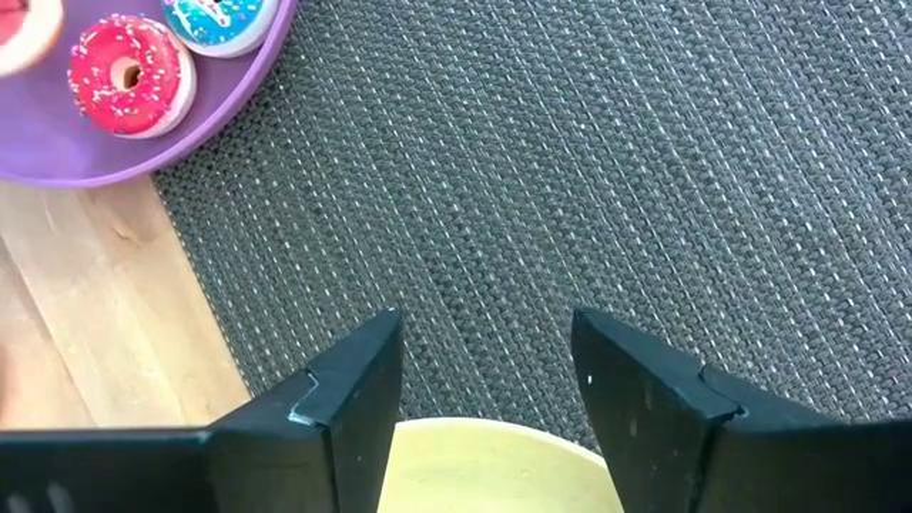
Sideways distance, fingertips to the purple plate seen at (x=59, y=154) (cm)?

It comes to 17.6 cm left.

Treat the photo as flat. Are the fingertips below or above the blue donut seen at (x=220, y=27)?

The fingertips appear below the blue donut seen at (x=220, y=27) in the photo.

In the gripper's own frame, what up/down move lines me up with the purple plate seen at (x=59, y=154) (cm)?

Go 2.9 cm up.

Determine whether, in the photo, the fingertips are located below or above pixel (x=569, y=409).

In the photo, the fingertips are above pixel (x=569, y=409).

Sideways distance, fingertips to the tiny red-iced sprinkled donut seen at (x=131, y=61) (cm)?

It comes to 13.9 cm left.

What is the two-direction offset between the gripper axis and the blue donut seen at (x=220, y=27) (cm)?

It's 10.1 cm left and 7.6 cm up in the gripper's frame.

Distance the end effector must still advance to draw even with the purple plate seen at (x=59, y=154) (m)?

About 0.098 m.

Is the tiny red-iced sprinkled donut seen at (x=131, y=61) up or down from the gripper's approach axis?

You'd move up.

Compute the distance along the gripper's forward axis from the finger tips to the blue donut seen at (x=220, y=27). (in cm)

10.1 cm from the fingertips.

